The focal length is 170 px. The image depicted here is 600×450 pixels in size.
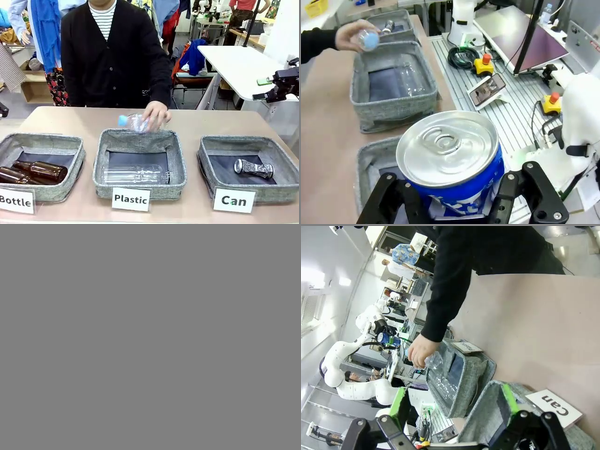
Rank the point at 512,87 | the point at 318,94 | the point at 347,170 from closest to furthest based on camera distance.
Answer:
the point at 347,170 < the point at 318,94 < the point at 512,87

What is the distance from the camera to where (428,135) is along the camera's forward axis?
0.408ft

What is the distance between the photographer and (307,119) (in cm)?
43.6

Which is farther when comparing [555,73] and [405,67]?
[555,73]

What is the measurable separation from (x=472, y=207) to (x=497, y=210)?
0.084ft

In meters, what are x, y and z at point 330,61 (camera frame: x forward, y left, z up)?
(0.613, 0.552, 0.245)

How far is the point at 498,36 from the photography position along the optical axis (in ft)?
2.95

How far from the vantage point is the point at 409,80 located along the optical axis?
518 mm

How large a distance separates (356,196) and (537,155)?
49.6 cm

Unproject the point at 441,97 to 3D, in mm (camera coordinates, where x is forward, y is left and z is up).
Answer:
(530, 29, 56)

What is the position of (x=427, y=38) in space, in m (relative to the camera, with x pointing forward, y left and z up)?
(0.725, 0.110, 0.352)

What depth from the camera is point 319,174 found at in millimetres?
344

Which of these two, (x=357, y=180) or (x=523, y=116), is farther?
(x=523, y=116)

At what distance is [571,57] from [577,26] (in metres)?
0.20

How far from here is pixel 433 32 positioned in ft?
6.59

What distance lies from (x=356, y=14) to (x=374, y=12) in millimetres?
221

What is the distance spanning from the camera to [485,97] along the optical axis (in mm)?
651

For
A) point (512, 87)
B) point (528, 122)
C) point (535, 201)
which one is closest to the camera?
point (535, 201)

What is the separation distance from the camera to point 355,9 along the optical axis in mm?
1407

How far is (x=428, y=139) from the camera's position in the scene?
0.12 meters

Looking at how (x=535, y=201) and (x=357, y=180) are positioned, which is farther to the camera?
(x=357, y=180)

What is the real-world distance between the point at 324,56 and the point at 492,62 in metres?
0.88

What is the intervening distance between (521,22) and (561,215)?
1146 millimetres
